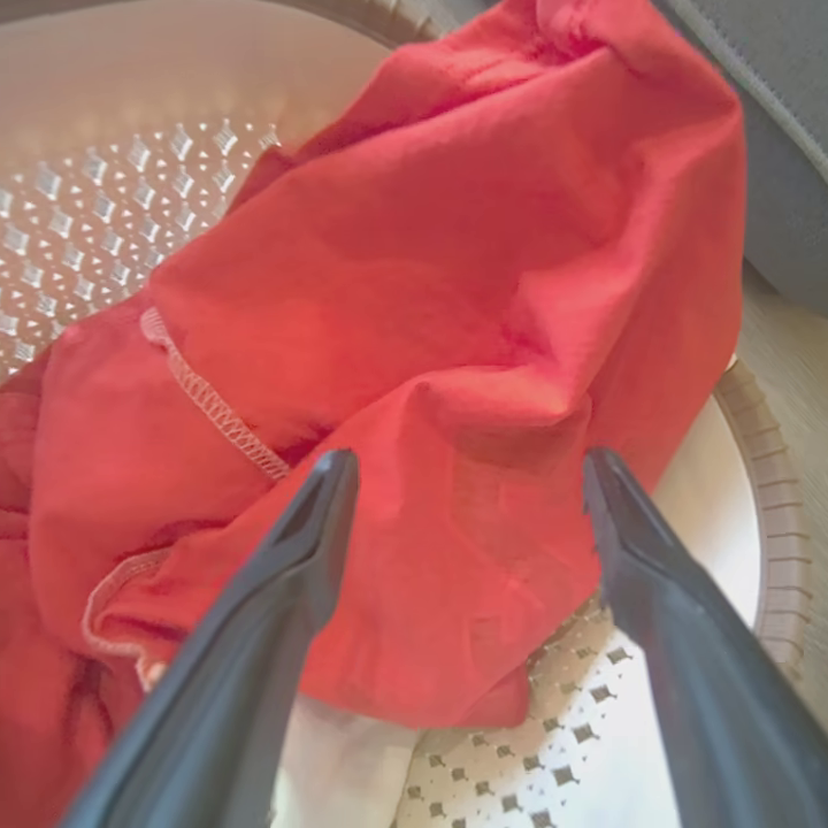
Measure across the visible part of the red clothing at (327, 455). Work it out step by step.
Real size: about 17.0 cm
Edge pixels: (186, 247), (510, 723)
Size in pixels = sqrt((510 - 186)^2 + (723 - 247)^2) = 576 px
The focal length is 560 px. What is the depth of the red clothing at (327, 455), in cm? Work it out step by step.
Depth = focal length * real size / size in pixels = 560 * 17.0 / 576 = 16.5 cm
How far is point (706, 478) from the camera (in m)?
0.173
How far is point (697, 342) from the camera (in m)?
0.147
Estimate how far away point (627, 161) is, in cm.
12.9
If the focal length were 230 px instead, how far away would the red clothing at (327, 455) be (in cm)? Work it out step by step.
Depth = focal length * real size / size in pixels = 230 * 17.0 / 576 = 6.8 cm
